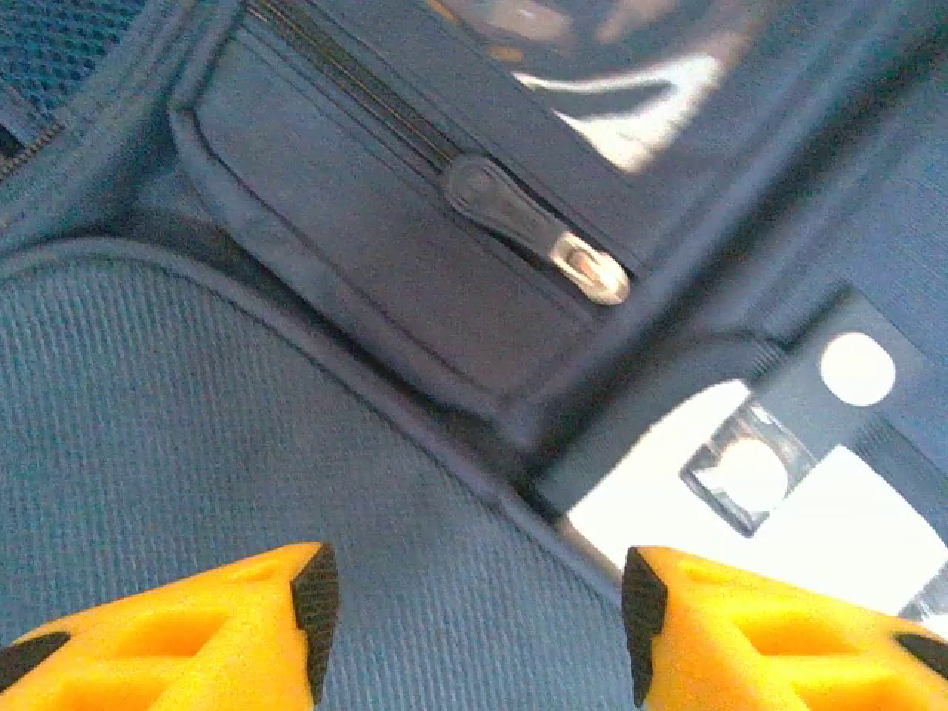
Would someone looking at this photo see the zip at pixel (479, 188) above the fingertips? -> Yes.
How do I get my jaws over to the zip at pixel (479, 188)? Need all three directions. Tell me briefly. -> I'd say 0 mm left, 49 mm up and 61 mm forward.
